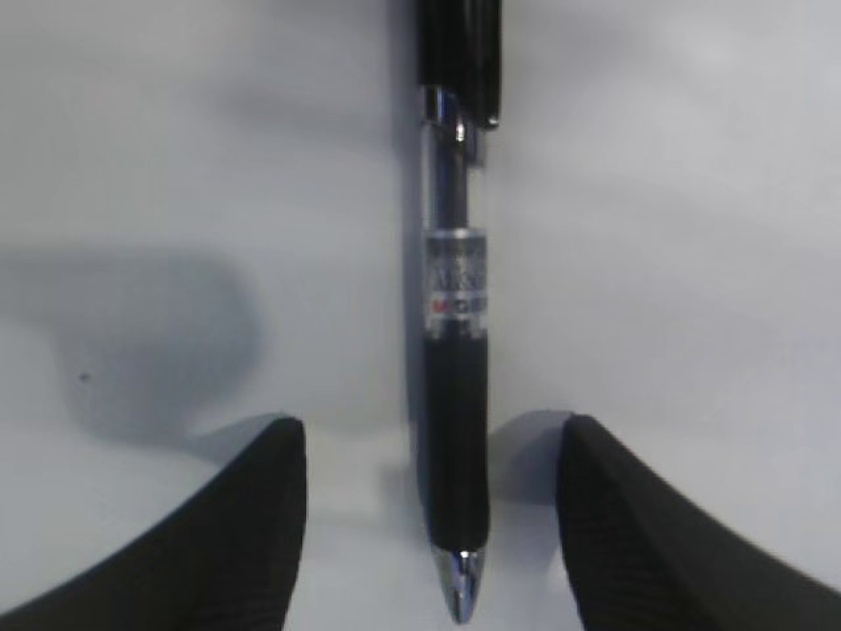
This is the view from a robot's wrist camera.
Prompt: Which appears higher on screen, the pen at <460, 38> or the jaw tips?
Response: The pen at <460, 38>

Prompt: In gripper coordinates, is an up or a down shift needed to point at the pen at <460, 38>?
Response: Up

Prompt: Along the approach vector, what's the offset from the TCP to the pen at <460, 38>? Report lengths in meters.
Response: 0.009 meters

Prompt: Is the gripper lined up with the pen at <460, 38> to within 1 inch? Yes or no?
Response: No

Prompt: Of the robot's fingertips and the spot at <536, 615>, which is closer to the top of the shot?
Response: The robot's fingertips

